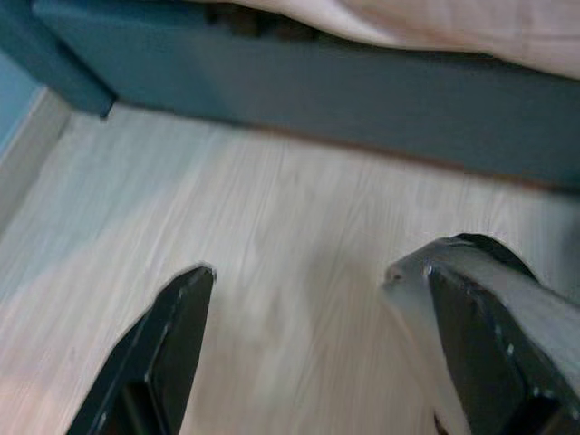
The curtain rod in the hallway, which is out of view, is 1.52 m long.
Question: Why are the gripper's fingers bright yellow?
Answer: They aren't yellow; the gripper's fingers are black.

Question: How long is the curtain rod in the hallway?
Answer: The curtain rod in the hallway is 1.52 m long.

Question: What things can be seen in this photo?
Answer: There are two dark gripper fingers, a grey object by the right one, a pale wood-look floor, a blue frame like a bed base, pinkish fabric, and part of a wall with a baseboard.

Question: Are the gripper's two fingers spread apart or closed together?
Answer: The two fingers are spread apart, with floor visible between them.

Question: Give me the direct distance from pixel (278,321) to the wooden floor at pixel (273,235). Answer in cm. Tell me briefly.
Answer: roughly 13.4 centimeters

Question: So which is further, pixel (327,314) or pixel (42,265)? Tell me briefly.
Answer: The farther one is pixel (42,265).

